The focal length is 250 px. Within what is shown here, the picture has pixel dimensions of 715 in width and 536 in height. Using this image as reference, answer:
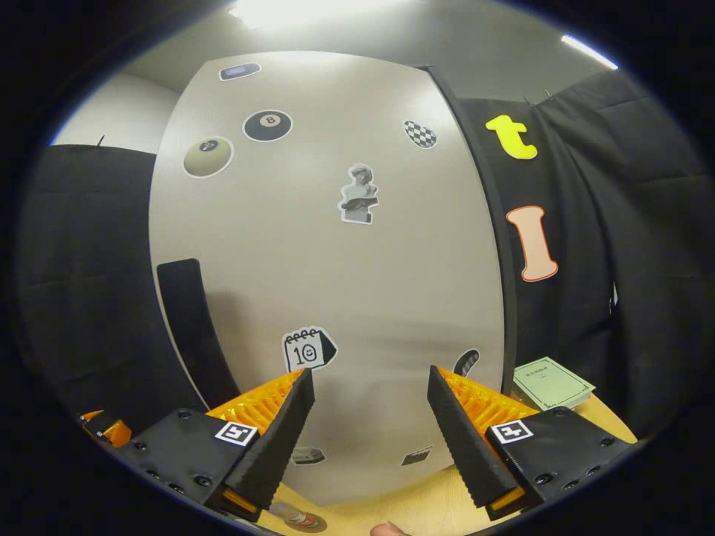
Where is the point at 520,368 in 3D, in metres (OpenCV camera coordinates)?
(0.507, 0.355, 0.551)

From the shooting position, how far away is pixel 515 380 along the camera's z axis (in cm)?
49.6

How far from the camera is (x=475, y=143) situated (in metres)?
0.258

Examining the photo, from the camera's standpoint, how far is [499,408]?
7.6cm

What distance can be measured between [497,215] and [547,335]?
2.636 ft

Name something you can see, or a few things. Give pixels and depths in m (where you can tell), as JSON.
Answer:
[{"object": "brown coaster", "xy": [322, 525]}, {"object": "green booklet", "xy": [551, 381], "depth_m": 0.407}]

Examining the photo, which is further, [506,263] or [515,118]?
[515,118]

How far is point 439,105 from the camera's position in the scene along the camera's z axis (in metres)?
0.253

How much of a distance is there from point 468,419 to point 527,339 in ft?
2.978

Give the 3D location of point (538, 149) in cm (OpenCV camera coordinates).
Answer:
(77.4, -60.0, 68.1)

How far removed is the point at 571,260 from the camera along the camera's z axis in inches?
25.48

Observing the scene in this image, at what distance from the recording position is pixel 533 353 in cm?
69.4

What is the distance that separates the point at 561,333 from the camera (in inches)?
26.05

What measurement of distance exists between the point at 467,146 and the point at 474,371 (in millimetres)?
342

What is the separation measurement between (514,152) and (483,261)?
0.859m

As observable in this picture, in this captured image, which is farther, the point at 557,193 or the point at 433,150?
the point at 557,193

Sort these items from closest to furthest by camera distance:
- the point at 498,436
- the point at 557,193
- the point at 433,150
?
the point at 498,436
the point at 433,150
the point at 557,193

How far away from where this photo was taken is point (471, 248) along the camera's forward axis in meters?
0.249
